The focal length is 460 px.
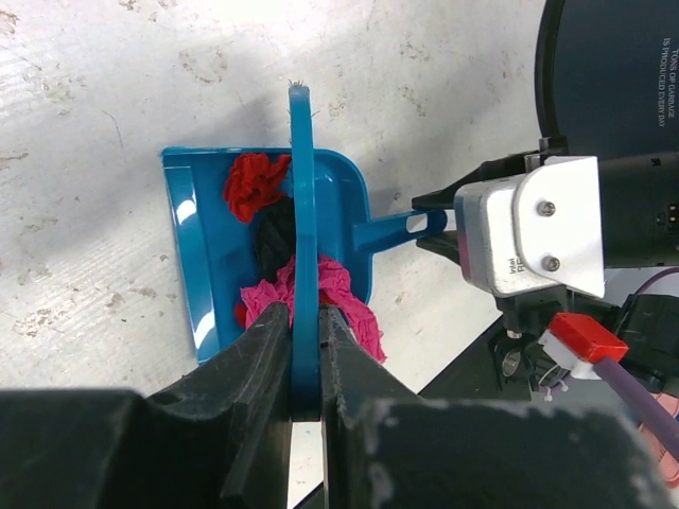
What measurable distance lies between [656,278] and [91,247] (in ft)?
1.58

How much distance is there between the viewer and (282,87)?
0.878 feet

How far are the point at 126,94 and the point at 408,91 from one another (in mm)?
190

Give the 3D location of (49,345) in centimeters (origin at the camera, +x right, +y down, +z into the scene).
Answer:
(-14.3, 4.5, 21.9)

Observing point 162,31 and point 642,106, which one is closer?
point 162,31

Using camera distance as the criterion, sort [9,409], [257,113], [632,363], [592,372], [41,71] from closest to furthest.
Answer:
1. [9,409]
2. [592,372]
3. [41,71]
4. [257,113]
5. [632,363]

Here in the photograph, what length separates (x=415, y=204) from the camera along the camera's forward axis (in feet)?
1.04

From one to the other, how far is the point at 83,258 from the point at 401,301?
0.762ft

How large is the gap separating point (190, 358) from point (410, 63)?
0.801 feet

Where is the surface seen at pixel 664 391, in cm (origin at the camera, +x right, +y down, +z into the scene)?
(28.2, 11.9, 40.4)

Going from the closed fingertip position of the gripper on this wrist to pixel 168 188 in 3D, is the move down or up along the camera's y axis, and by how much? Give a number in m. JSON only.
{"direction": "up", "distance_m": 0.054}

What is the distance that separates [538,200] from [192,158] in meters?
0.17

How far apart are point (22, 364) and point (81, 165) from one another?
0.10 meters

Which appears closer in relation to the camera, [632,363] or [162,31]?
[162,31]

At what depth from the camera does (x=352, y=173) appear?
28.6cm

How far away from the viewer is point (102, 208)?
22.2cm

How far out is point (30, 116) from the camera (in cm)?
19.6

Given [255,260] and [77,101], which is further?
[255,260]

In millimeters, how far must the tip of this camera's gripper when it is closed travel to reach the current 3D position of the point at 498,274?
71

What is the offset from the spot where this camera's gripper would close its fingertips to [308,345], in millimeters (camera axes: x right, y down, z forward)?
(4, 3, -40)

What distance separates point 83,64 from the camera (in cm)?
20.4

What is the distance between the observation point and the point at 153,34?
0.22 meters

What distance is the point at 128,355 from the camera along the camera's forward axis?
24.4 centimetres

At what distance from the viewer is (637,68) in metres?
0.35

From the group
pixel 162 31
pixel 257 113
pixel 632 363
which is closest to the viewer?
pixel 162 31

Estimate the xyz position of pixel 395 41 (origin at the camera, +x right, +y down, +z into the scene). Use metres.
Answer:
(0.037, -0.143, 0.310)

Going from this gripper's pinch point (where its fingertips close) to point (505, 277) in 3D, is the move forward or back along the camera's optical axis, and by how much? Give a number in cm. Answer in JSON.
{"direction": "forward", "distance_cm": 1.9}
